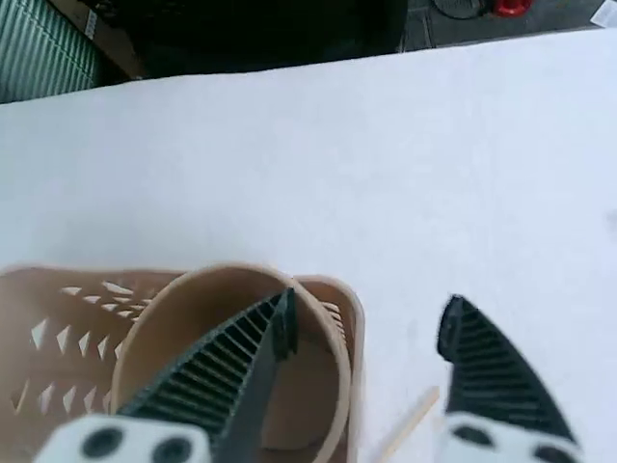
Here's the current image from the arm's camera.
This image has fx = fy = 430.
**Question:** Do you think the surface at column 185, row 407 or the surface at column 413, row 132 is closer to the camera?
**Answer:** surface at column 185, row 407

**Question:** Please report the distance between the lens and the surface at column 57, row 252. Measure in millimeters. A rough figure will do. Leave out the unit.
**Answer:** 352

**Question:** Say the depth of the surface at column 143, row 132. Measure in millimeters. A rough figure will do. Leave out the unit.
**Answer:** 375

**Question:** What distance separates the surface at column 117, row 79 from the camera in millimeters? A rough figure will do. Leave out the unit.
**Answer:** 1220

**Question:** Which is closer to where the photo was taken from, the surface at column 210, row 133 or the surface at column 410, row 405?
**Answer:** surface at column 410, row 405

